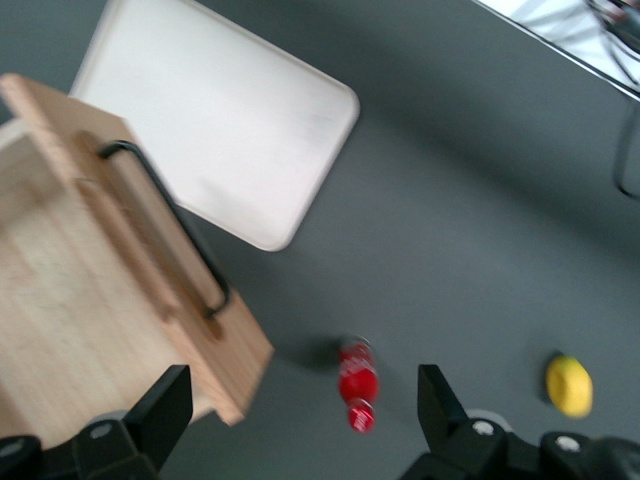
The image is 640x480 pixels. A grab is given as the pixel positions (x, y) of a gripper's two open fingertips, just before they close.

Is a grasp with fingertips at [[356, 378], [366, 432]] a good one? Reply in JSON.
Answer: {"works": true}

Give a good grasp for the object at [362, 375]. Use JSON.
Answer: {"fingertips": [[335, 403], [383, 401]]}

